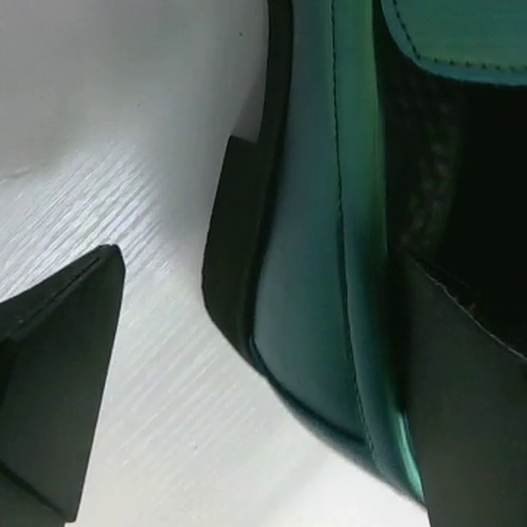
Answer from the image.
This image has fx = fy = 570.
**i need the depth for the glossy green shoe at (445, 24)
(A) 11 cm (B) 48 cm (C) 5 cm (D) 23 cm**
A

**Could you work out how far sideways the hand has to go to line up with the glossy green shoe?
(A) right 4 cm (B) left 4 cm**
A

